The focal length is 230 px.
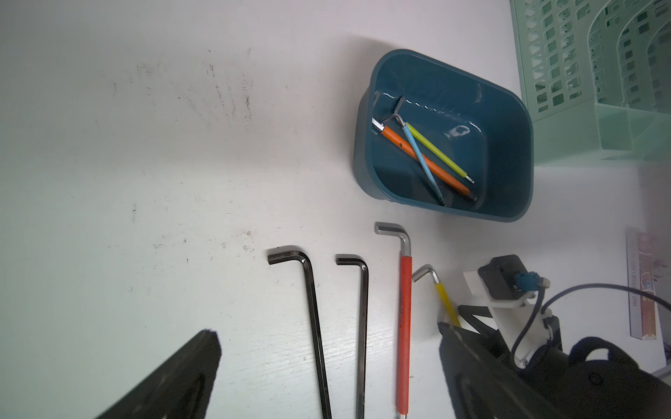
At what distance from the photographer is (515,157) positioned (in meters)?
0.329

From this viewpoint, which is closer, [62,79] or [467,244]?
[62,79]

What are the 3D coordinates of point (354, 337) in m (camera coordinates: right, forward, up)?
(0.028, 0.288, -0.150)

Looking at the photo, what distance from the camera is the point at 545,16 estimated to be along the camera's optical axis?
1.259 feet

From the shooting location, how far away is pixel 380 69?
255 mm

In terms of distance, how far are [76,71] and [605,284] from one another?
834 millimetres

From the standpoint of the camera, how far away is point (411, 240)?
32.2cm

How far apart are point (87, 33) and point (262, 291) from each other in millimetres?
300

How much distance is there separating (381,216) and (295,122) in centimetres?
15.6

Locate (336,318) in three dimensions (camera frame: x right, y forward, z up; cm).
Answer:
(0.6, 28.2, -12.6)

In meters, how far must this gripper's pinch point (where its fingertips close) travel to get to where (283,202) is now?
0.196

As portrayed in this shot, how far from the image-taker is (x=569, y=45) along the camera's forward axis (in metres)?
0.361

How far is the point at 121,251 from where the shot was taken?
0.740 ft

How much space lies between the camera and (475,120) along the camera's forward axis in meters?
0.359

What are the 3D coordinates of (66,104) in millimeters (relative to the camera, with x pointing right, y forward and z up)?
(-251, 222, 91)

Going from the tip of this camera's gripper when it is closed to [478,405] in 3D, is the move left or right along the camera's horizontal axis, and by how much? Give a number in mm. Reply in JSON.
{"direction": "right", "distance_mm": 49}

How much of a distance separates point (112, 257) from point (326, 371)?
0.249 metres

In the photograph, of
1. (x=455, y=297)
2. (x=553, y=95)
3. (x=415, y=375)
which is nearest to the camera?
(x=415, y=375)

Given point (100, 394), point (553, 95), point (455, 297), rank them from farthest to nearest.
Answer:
point (553, 95) > point (455, 297) > point (100, 394)

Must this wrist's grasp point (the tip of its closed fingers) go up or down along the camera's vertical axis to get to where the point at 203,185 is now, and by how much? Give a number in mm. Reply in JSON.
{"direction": "up", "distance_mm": 71}

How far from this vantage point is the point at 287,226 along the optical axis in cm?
27.4

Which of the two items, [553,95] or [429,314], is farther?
[553,95]

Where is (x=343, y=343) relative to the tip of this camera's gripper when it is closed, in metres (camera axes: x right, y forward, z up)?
(0.014, 0.187, -0.104)

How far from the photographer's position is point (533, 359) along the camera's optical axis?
9.21 inches

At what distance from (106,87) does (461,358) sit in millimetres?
347

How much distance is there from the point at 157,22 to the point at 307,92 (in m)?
0.170
